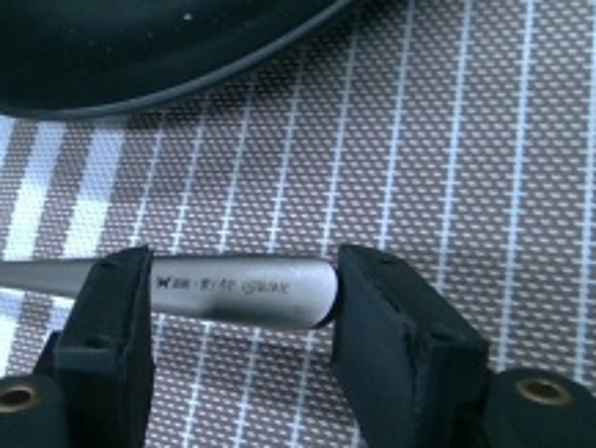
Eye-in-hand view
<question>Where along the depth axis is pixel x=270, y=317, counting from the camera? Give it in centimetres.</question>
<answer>Depth: 10.0cm.</answer>
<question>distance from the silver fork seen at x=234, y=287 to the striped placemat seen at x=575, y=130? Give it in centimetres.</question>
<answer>Roughly 7.8cm in a straight line.</answer>
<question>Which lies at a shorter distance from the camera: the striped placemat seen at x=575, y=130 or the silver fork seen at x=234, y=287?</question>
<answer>The silver fork is nearer the lens.</answer>
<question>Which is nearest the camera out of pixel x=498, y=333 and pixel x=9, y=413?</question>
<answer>That's pixel x=9, y=413.</answer>
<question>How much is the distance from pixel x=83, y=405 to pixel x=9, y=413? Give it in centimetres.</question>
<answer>About 0.9cm apart.</answer>
